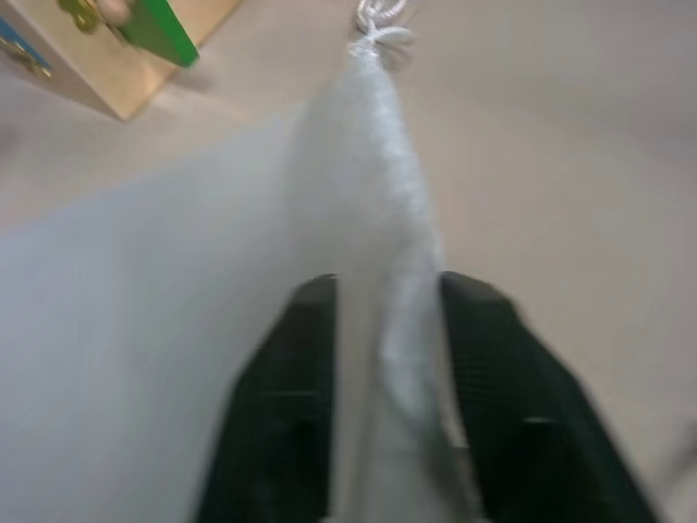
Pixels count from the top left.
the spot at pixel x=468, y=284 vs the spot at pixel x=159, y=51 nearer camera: The spot at pixel x=468, y=284.
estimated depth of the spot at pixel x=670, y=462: 4 inches.
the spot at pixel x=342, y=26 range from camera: 8 inches.
